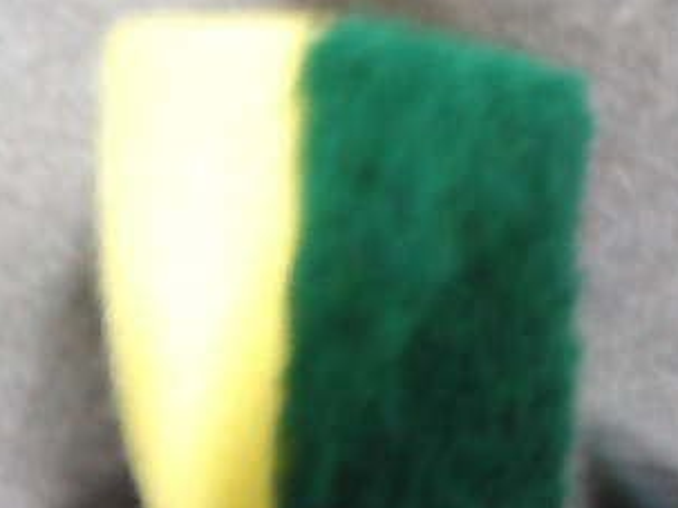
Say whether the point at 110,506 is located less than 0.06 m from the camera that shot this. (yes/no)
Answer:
no
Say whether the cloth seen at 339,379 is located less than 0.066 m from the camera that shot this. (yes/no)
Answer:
no
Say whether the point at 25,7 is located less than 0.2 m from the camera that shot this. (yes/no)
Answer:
yes
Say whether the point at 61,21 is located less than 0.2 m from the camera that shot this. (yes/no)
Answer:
yes
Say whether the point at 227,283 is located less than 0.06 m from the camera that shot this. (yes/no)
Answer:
no
